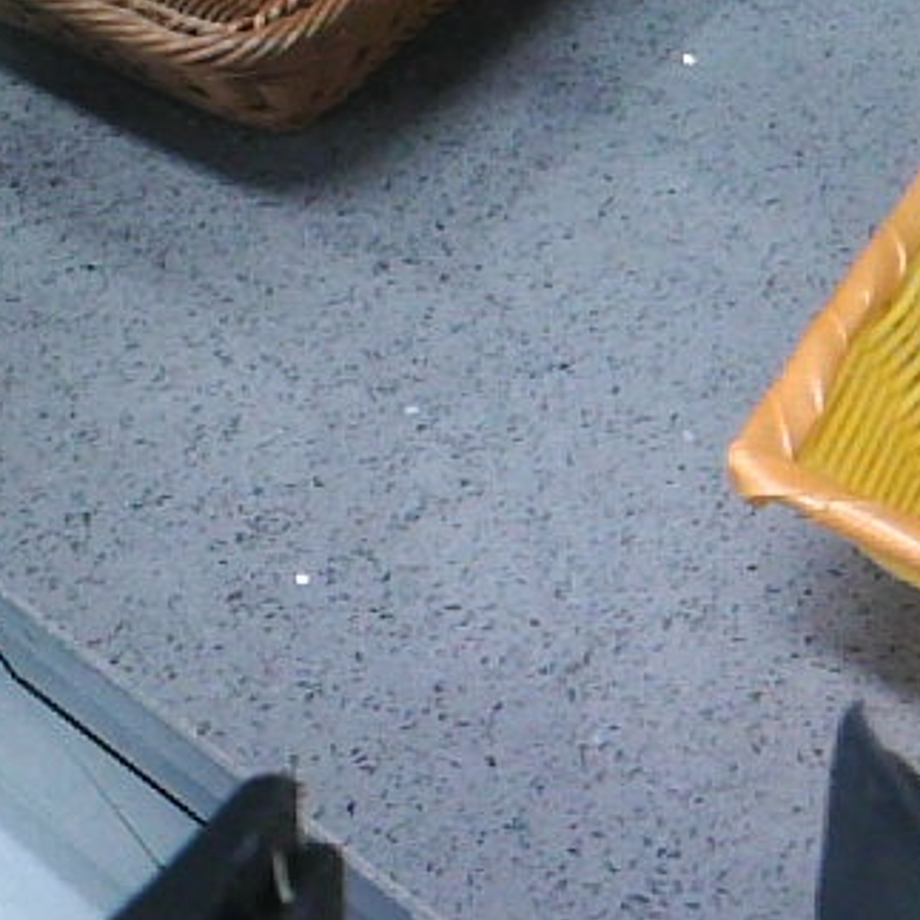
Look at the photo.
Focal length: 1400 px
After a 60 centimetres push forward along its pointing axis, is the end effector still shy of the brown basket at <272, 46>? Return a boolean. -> false
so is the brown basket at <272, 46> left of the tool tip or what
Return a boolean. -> true
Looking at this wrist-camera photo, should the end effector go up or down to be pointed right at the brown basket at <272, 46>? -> up
